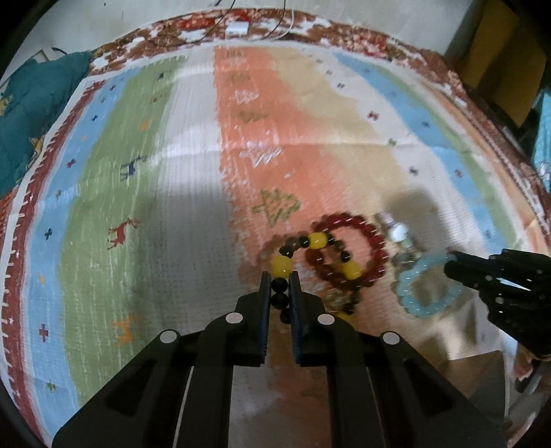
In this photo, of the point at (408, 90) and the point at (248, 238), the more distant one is the point at (408, 90).
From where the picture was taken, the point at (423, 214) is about 0.20 m away.
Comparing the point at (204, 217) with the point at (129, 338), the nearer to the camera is the point at (129, 338).
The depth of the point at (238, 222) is 0.17 m.
